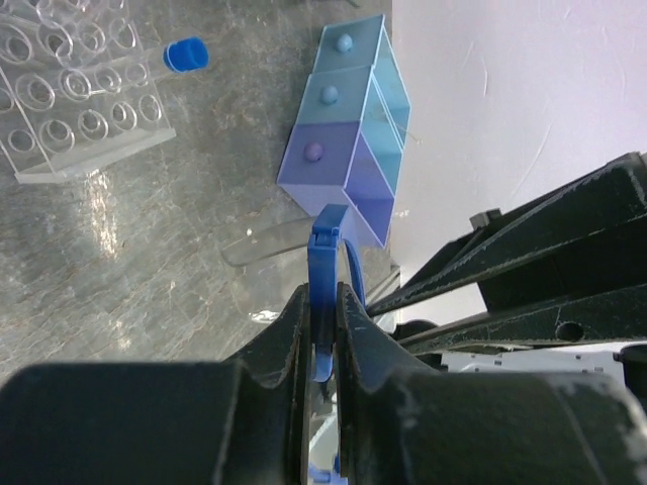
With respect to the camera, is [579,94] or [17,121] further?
[579,94]

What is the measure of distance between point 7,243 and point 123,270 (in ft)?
0.22

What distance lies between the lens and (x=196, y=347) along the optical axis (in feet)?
1.02

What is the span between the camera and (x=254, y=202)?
36.9 cm

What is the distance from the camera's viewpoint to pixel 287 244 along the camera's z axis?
0.42 m

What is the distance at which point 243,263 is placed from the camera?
357 millimetres

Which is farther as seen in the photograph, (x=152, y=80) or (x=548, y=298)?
(x=152, y=80)

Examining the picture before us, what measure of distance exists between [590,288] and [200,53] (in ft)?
0.62

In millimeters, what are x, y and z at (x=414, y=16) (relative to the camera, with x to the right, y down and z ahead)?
(160, -423, 732)

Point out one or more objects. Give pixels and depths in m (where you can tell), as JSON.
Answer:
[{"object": "glasses", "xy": [326, 258]}, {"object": "rack", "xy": [81, 111], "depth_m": 0.187}]

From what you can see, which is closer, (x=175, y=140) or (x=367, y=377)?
(x=367, y=377)

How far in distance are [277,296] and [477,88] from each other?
0.56 metres

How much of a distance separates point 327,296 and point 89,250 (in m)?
0.18

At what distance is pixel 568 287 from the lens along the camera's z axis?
15.9 centimetres

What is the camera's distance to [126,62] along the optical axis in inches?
8.23

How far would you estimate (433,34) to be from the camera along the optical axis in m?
0.73

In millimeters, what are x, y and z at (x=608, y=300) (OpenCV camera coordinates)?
(106, 22, 149)

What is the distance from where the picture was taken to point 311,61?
453mm
